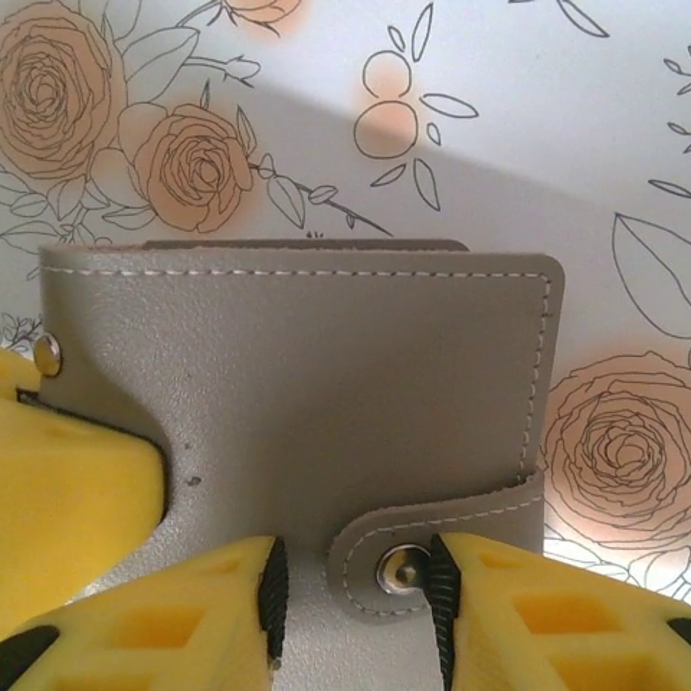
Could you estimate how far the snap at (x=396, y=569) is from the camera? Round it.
9 cm, roughly.
